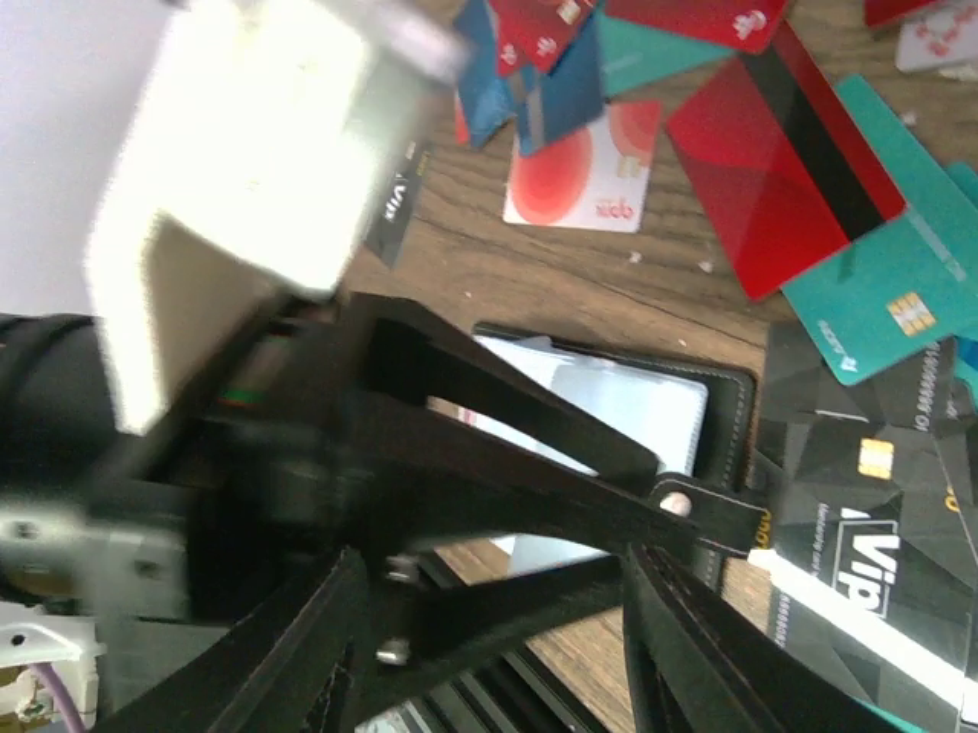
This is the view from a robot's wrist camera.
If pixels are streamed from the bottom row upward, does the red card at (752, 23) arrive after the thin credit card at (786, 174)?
yes
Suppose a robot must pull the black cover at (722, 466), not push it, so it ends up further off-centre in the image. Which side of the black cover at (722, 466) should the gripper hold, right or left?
right
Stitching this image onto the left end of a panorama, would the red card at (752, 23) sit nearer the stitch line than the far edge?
yes
